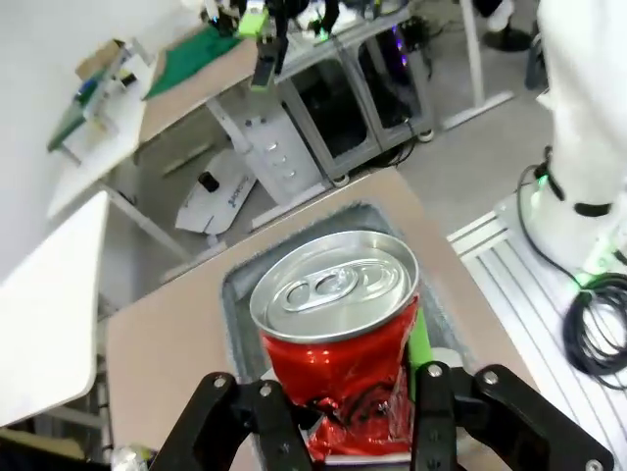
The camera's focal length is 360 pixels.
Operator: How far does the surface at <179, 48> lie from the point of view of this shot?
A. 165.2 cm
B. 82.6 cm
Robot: A
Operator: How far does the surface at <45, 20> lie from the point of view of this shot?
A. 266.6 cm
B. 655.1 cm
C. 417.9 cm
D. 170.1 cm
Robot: D
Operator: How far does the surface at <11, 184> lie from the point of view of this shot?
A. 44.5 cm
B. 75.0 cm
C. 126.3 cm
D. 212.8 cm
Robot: C
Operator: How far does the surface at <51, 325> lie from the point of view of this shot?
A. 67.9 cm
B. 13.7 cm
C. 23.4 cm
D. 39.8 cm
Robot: A
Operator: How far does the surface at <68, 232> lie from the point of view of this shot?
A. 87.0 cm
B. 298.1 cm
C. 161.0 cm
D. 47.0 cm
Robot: A
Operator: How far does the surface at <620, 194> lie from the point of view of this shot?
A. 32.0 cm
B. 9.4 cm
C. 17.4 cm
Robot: A
